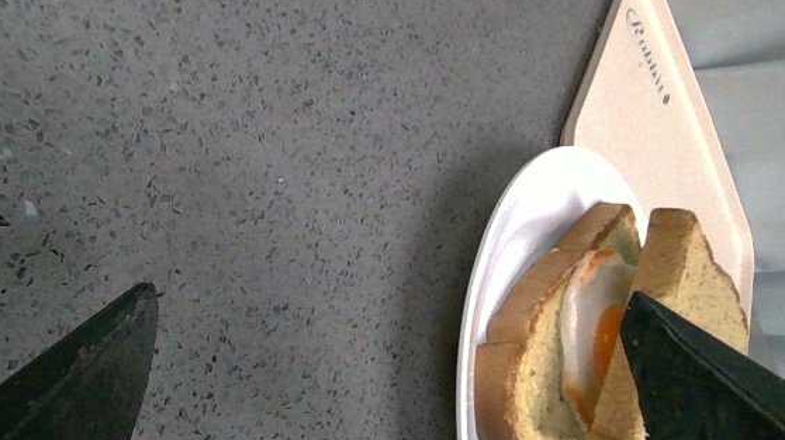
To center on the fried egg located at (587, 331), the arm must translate right.
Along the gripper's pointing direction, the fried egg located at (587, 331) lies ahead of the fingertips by twelve centimetres.
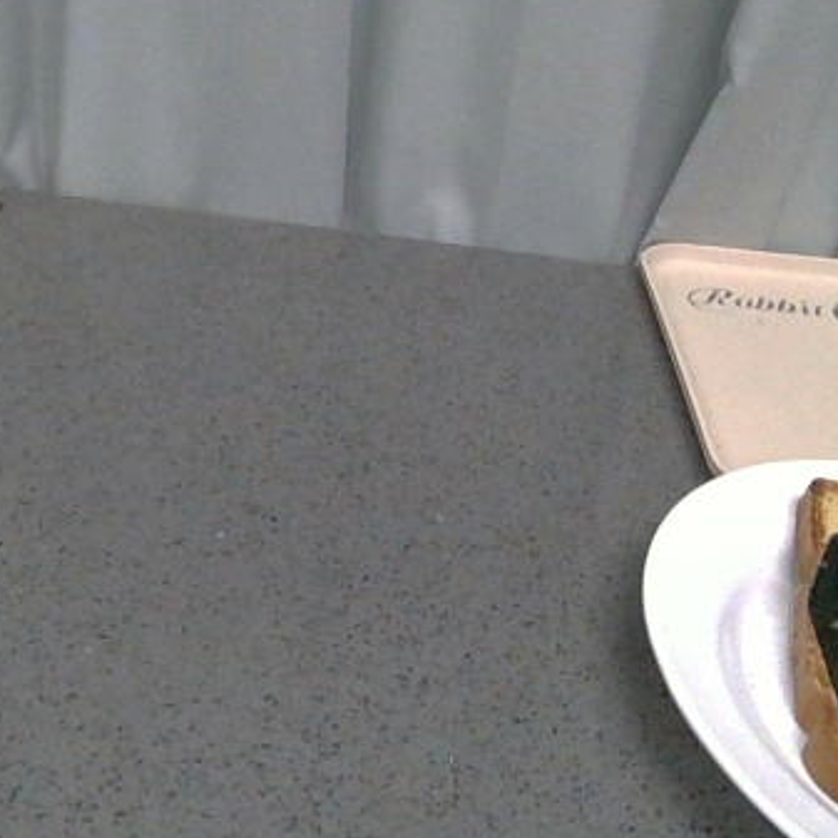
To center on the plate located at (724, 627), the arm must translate right.
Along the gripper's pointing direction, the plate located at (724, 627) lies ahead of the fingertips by twenty-one centimetres.
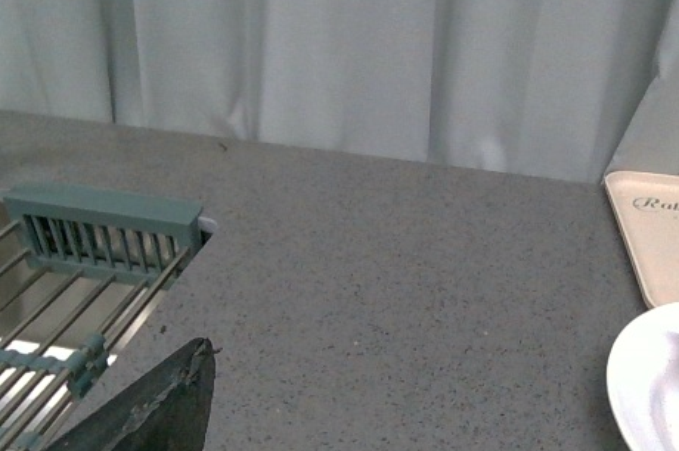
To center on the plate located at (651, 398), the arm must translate right.
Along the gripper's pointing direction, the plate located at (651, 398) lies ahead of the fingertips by twenty centimetres.
